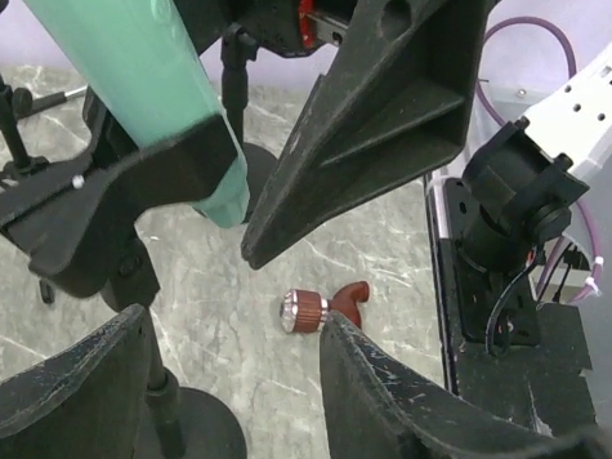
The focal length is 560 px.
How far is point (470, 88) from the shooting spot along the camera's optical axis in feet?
0.544

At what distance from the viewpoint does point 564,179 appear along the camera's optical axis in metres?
0.440

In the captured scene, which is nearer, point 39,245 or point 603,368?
point 39,245

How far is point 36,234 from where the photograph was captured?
16.8cm

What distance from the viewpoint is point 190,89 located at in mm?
162

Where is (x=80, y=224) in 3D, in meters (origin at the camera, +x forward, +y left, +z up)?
(0.163, 0.068, 0.001)

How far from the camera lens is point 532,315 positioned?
0.529 m

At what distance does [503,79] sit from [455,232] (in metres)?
0.287

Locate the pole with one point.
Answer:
(155, 373)

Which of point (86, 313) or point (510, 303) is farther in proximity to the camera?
point (510, 303)

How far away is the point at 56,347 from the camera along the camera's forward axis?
46.4 cm

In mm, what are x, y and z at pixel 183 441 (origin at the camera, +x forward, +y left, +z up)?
(401, 92, -158)

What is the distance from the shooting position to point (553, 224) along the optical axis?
1.505 feet

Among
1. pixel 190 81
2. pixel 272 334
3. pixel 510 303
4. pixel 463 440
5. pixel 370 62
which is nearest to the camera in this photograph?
pixel 463 440

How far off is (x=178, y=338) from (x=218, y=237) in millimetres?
118

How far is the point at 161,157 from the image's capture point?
16.7 centimetres

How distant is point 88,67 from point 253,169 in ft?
1.505

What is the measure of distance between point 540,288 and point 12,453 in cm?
55.6

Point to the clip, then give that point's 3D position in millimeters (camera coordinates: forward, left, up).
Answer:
(99, 201), at (164, 62, 8)
